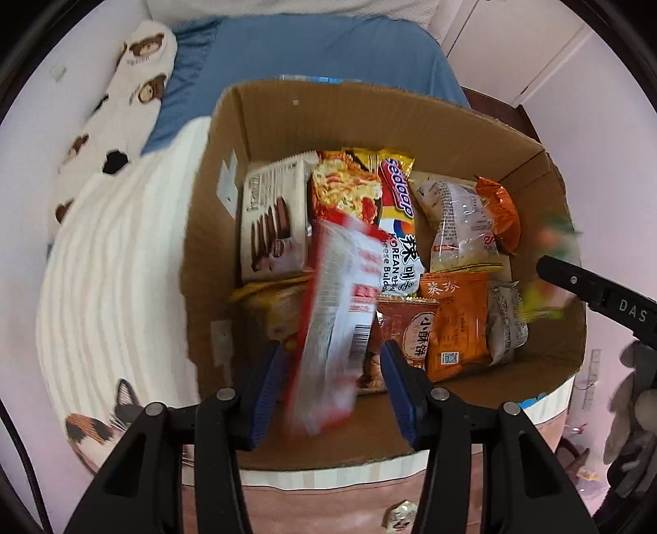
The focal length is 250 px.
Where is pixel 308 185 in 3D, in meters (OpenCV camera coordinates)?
(-0.017, -0.081, 0.207)

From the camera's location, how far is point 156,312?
206 mm

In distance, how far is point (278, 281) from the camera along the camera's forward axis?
0.179 m

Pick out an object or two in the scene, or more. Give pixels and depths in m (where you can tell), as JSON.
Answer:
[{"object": "bear-print pillow", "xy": [136, 90]}, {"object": "low stand", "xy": [328, 476], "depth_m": 0.231}, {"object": "biscuit pack", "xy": [275, 222], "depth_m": 0.191}, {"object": "cardboard box", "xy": [287, 119], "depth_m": 0.176}, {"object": "white striped cover", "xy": [102, 267]}]

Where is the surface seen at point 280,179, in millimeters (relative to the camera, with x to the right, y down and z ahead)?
(-39, -83, 194)

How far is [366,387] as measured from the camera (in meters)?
0.212

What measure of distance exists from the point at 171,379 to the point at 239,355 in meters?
0.100

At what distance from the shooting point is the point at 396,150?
0.221 m

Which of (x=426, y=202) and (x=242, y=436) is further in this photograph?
(x=426, y=202)

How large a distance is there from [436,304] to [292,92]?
215mm

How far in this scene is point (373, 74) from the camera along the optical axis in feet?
2.177

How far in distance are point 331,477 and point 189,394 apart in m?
0.188

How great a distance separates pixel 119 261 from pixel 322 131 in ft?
0.801

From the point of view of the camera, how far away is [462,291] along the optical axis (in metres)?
0.213

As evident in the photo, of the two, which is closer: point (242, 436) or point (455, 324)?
point (242, 436)

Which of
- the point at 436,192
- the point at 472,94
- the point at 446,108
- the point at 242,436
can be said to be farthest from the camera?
the point at 472,94

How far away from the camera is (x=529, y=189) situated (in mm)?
215

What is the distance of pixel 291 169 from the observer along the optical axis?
7.57 inches
